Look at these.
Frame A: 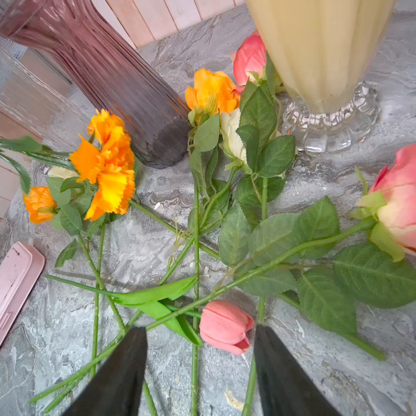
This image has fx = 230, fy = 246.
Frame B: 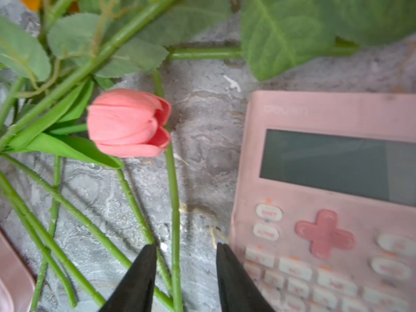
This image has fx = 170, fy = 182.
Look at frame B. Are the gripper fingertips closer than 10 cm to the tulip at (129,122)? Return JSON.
{"result": true}
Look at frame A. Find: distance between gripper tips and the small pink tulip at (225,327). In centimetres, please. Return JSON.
{"result_cm": 11}
